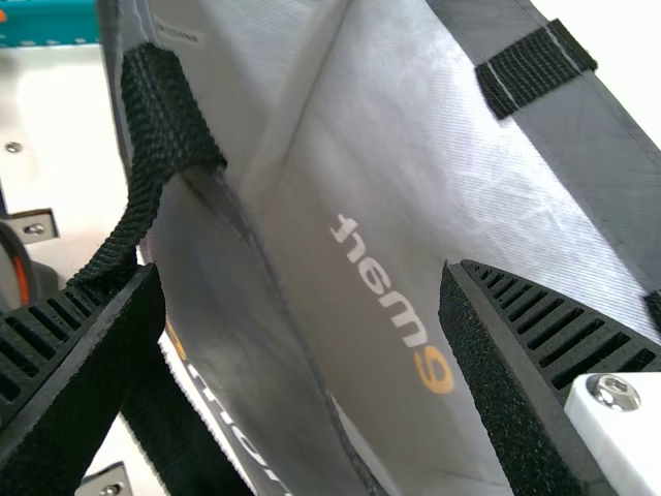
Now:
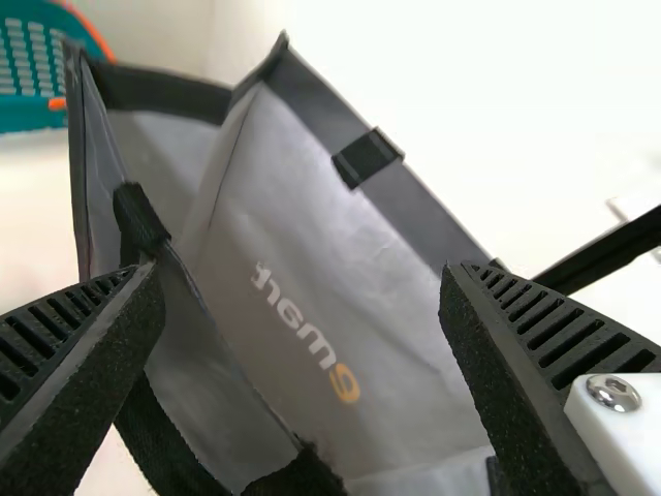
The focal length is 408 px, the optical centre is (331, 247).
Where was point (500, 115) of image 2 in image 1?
out of view
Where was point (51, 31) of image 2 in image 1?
out of view
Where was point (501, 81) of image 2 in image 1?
out of view
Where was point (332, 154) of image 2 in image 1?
[475, 62]
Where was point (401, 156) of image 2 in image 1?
[591, 69]
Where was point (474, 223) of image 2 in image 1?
hidden
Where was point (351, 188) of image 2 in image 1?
[501, 117]
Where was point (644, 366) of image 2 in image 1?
on the gripper
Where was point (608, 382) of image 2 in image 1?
on the gripper
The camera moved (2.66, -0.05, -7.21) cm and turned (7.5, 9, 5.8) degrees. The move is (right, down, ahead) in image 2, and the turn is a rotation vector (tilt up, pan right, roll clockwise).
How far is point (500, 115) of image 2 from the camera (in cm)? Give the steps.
In image 1: out of view, so can't triangulate
Estimated depth ≈ 52.7 cm
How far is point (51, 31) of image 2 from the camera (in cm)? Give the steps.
In image 1: out of view, so can't triangulate
Estimated depth ≈ 62.9 cm
